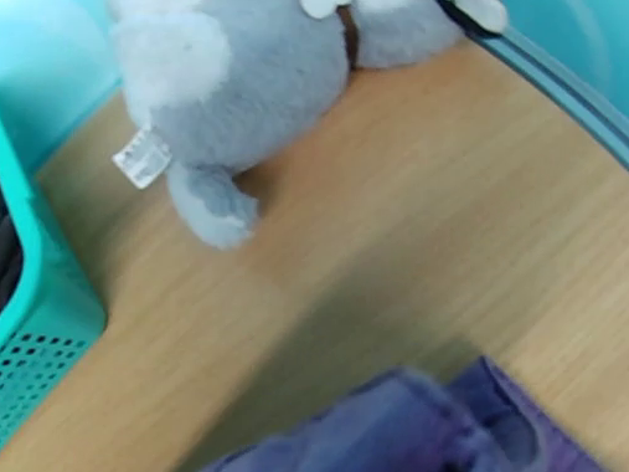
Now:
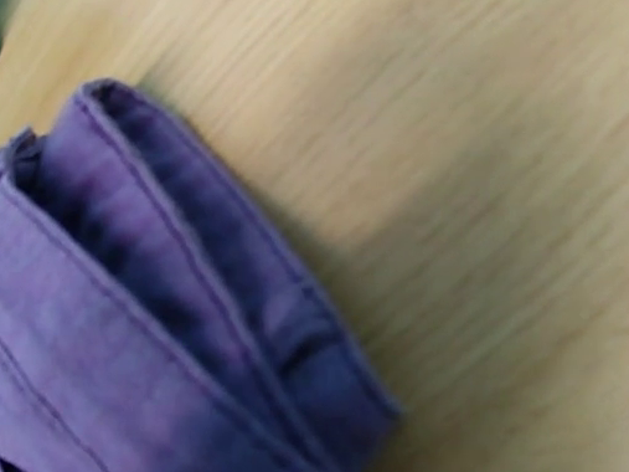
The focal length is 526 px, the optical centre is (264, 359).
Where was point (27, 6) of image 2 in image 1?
[138, 287]
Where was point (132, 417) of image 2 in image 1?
out of view
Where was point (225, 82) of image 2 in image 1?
out of view
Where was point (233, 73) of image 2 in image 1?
out of view
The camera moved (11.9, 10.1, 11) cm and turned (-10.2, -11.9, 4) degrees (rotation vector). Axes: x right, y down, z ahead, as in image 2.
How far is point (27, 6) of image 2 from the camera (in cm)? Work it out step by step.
In image 1: (138, 287)
Lens distortion: too large to triangulate
Depth ≈ 22.1 cm
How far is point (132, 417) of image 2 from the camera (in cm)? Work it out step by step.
In image 1: out of view, so can't triangulate
Depth ≈ 10.6 cm
